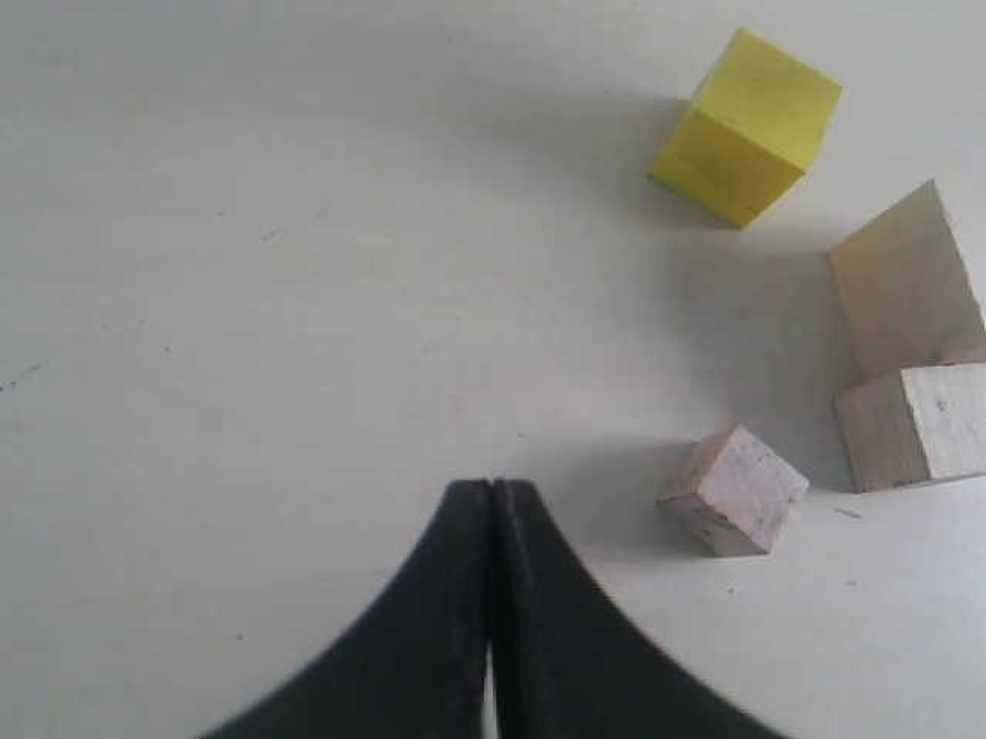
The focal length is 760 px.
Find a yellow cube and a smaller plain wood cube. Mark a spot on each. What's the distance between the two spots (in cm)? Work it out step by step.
Yellow cube: at (744, 142), depth ≈ 36.1 cm
Smaller plain wood cube: at (731, 491), depth ≈ 32.1 cm
Offset across the image ≈ 15.9 cm
Depth offset = 36.1 − 32.1 = 4.0 cm
Distance = √(offset across the image² + depth offset²) = √(15.9² + 4.0²) = 16.4 cm
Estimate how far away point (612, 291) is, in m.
0.387
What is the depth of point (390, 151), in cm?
38.6
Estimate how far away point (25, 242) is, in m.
0.334
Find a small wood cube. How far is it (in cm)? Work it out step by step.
Pixel: (912, 422)
Edges: (908, 368), (924, 481)
Apparent span = √((924 − 908)² + (481 − 368)²) = 114 px
Real span ≈ 5.0 cm
Depth = focal length × real span / apparent span = 760 × 5.0 / 114 = 33.3 cm
